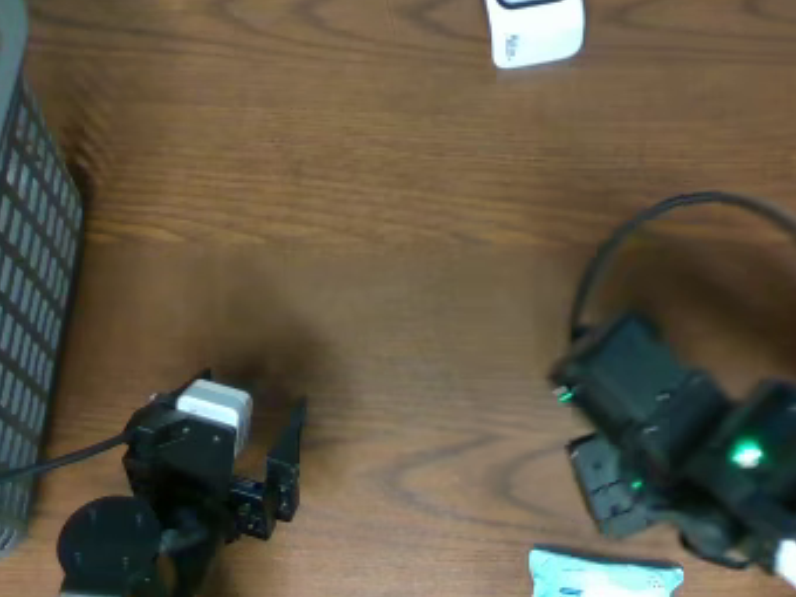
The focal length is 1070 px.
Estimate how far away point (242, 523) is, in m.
0.74
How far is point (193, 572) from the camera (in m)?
0.69
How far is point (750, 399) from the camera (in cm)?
52.8
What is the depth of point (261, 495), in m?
0.71
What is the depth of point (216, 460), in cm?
71.6
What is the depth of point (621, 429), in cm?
57.9
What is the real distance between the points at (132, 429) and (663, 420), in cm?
37.4
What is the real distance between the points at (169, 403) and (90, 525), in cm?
14.4
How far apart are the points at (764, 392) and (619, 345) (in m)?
0.08
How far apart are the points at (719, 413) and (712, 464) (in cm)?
6.1
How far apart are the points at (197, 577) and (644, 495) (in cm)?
29.2
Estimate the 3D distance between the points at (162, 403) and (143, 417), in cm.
1.9
